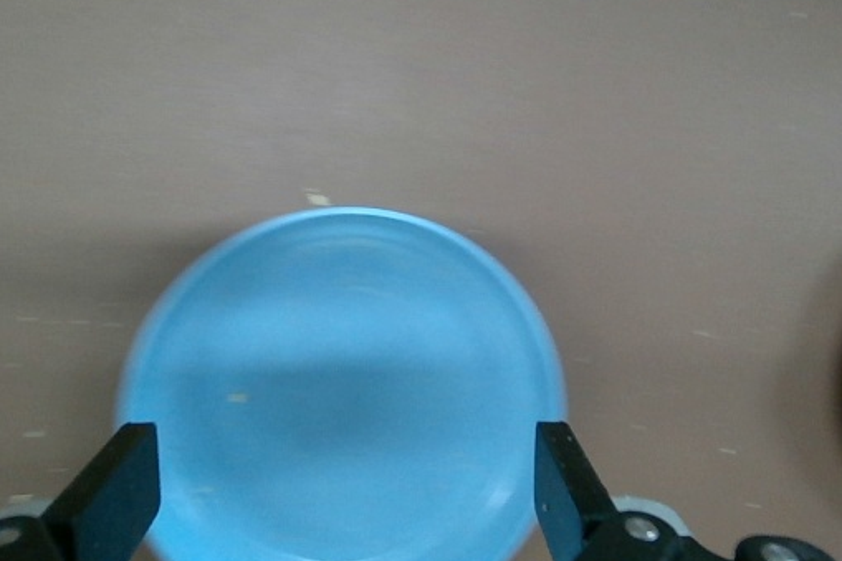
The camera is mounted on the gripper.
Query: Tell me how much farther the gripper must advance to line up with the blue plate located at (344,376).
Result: 143 millimeters.
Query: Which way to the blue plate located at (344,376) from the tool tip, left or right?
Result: Left.
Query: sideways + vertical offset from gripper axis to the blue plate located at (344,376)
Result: Left 12 millimeters, then down 39 millimeters.
